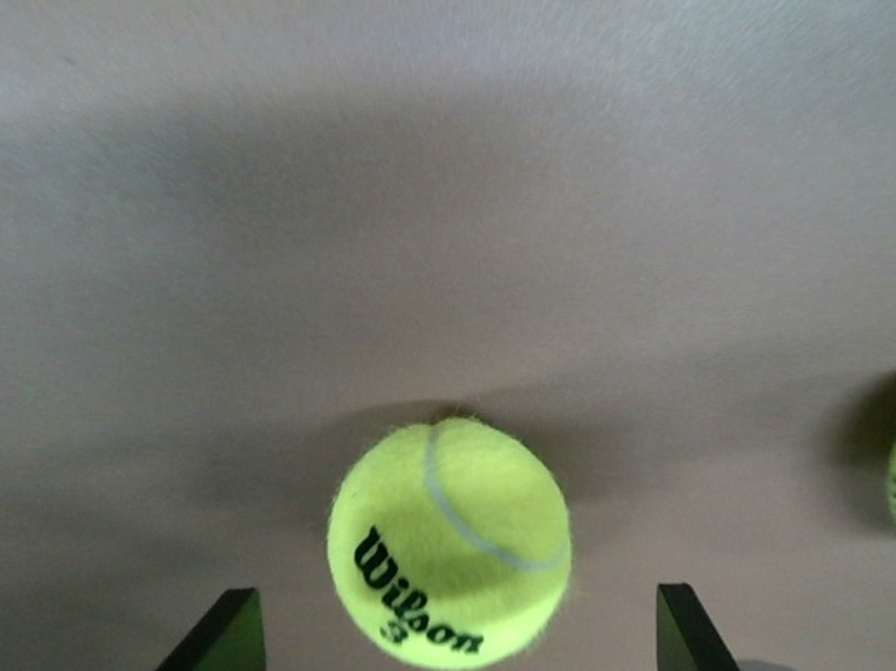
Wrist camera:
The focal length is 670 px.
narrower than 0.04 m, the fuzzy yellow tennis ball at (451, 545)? No
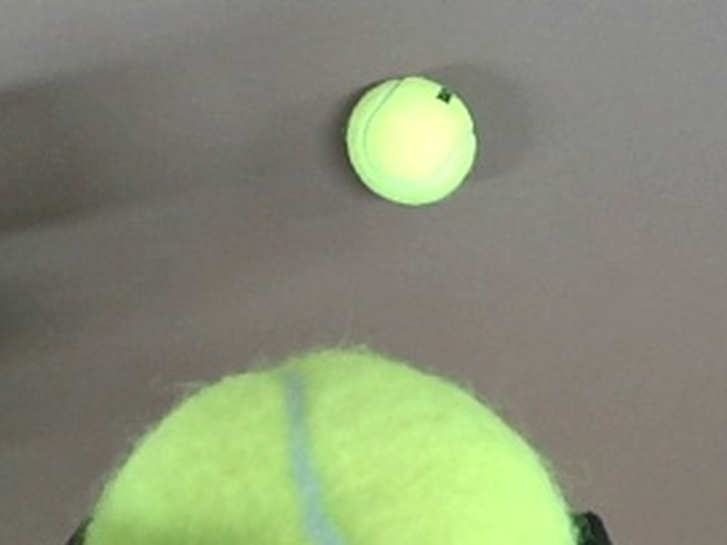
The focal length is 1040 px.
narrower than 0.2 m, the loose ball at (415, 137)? Yes
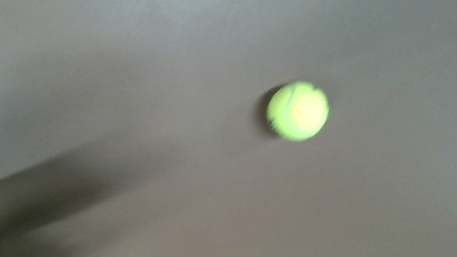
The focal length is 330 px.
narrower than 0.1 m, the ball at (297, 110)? Yes
